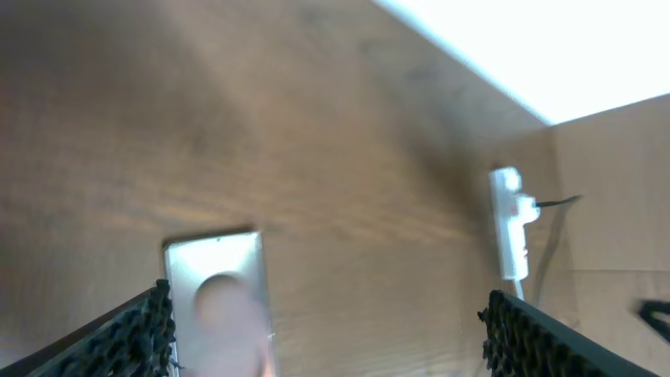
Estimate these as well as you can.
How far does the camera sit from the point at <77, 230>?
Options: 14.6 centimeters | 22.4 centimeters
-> 22.4 centimeters
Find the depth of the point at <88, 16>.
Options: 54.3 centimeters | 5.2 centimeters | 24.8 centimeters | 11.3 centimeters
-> 24.8 centimeters
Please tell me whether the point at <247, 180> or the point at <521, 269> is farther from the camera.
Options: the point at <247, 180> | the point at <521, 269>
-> the point at <521, 269>
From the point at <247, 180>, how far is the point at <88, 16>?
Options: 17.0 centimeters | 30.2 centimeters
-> 17.0 centimeters
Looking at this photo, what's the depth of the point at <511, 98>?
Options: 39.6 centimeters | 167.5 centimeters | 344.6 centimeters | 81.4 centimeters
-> 81.4 centimeters
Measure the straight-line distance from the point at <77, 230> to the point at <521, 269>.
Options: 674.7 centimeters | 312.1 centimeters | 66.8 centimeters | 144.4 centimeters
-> 66.8 centimeters
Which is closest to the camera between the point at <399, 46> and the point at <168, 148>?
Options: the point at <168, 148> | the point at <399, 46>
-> the point at <168, 148>
